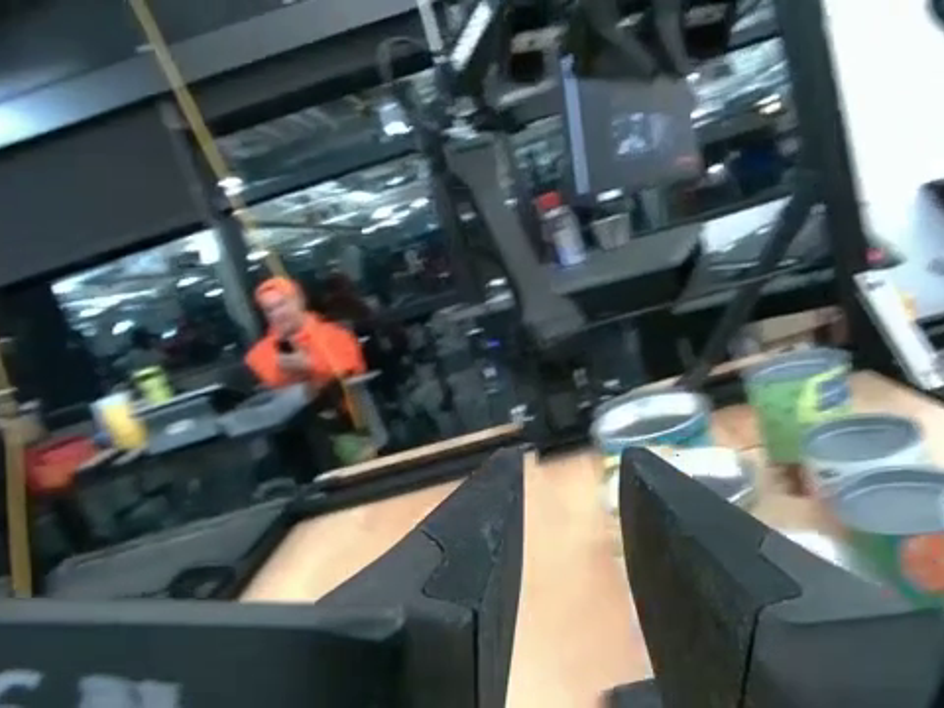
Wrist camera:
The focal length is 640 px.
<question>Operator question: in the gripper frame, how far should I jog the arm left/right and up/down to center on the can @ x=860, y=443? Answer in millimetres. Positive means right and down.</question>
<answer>(+193, +115)</answer>
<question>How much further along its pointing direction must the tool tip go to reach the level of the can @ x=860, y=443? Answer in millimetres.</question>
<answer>233</answer>
